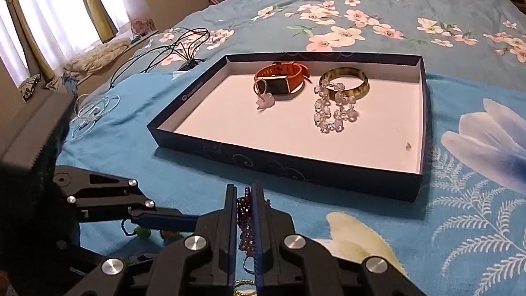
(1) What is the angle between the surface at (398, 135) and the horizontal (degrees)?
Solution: 1°
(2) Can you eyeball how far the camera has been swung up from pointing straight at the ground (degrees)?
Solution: 49°
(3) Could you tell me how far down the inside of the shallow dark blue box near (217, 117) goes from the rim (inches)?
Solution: 1 inch
